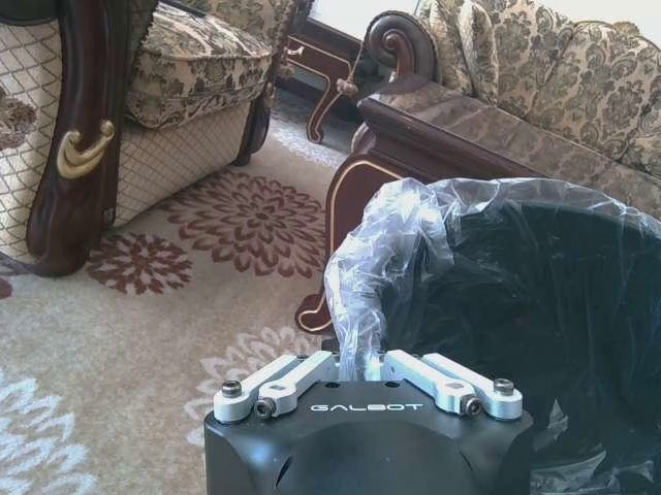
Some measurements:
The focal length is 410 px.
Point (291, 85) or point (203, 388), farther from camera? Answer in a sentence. Between point (291, 85) and point (203, 388), the one lying at greater depth is point (291, 85).
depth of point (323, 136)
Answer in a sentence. The photo places point (323, 136) at a depth of 213.3 cm.
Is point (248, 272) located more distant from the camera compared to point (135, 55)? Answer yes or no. Yes.
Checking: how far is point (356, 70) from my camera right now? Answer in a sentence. Along the camera's viewing axis, point (356, 70) is 179.3 cm out.
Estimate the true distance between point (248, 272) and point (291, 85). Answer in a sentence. The Euclidean distance from point (248, 272) to point (291, 85) measures 200.2 cm.
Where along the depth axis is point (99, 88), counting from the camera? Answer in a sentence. The distance from the camera to point (99, 88) is 64.1 cm.
